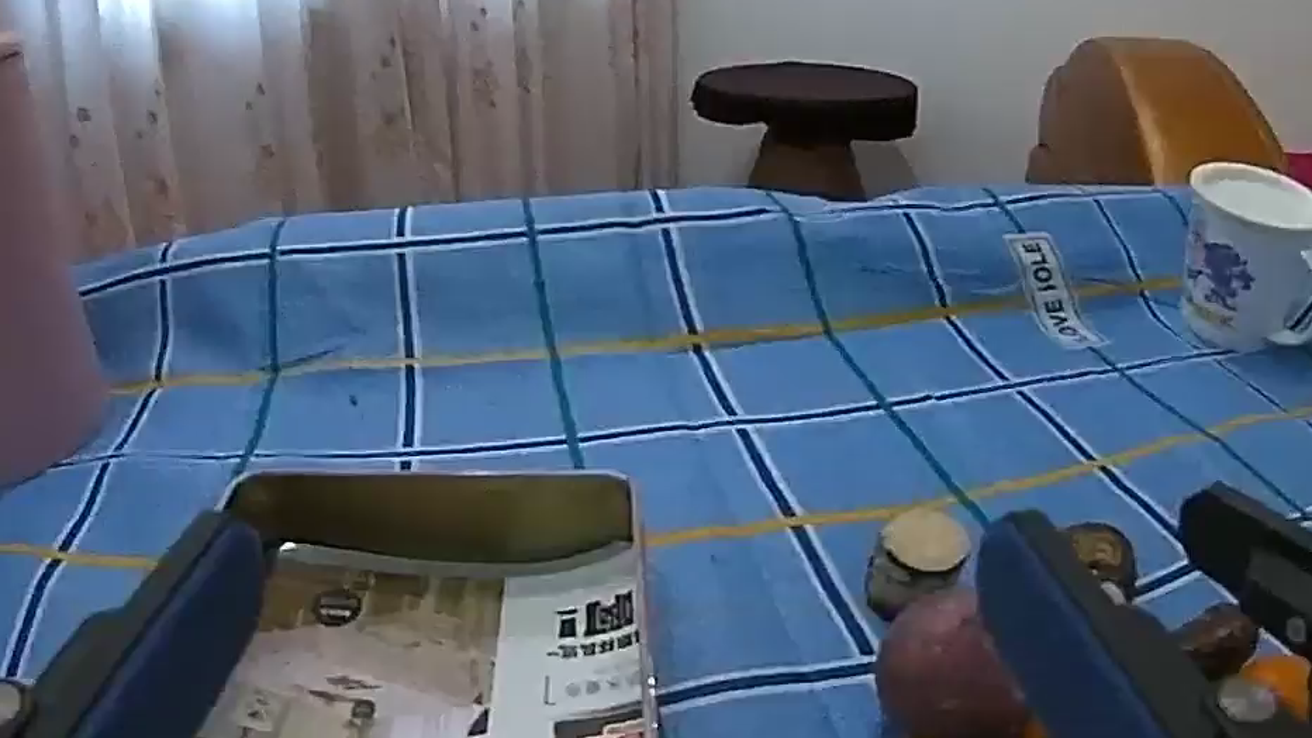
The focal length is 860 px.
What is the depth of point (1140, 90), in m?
1.288
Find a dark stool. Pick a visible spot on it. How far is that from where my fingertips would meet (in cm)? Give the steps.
Where the fingertips would meet: at (616, 497), depth ≈ 13.1 cm
Dark stool: at (810, 107), depth ≈ 208.2 cm
Forward = object depth − fingertip depth = 208.2 − 13.1 = 195.1 cm
Right of the fingertips ≈ 47.9 cm
Down from the fingertips ≈ -44.7 cm
Total distance = √(forward² + right² + down²) = √(195.1² + 47.9² + (-44.7)²) = 205.8 cm
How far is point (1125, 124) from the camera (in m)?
1.312
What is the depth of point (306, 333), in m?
0.461
